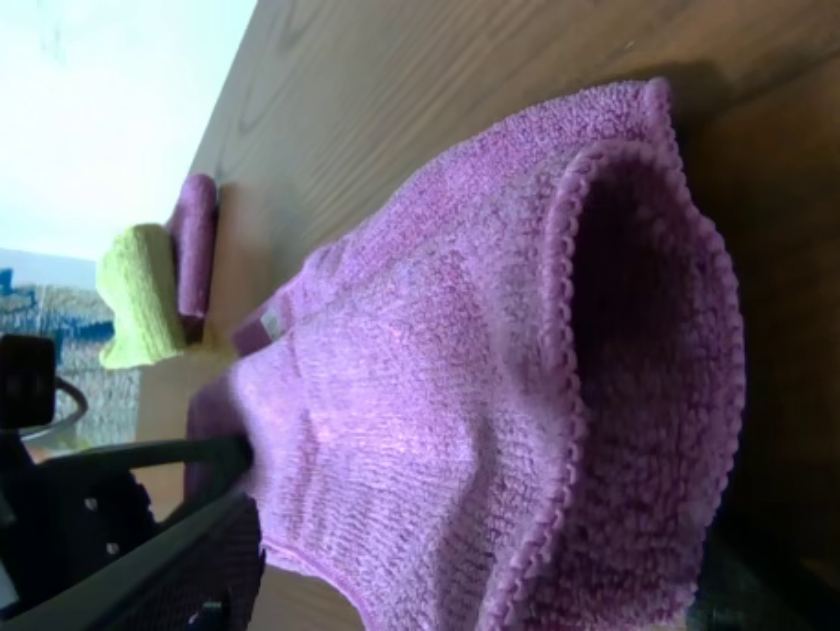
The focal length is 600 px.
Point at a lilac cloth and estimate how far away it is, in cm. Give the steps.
Pixel: (193, 219)
Edge pixels: (185, 336), (194, 175)
Size in pixels = √((194 − 185)² + (336 − 175)²) = 161 px
Physical size ≈ 13.8 cm
Depth = focal length × physical size ÷ size in pixels = 600 × 13.8 ÷ 161 = 51.4 cm
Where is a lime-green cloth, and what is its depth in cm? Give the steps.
Pixel: (136, 265)
Edge pixels: (126, 232), (144, 363)
Size in pixels = √((144 − 126)² + (363 − 232)²) = 132 px
Physical size ≈ 11.0 cm
Depth = focal length × physical size ÷ size in pixels = 600 × 11.0 ÷ 132 = 50.0 cm
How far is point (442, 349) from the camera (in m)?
0.112
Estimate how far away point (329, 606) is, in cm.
21.8
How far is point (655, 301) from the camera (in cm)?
8.4
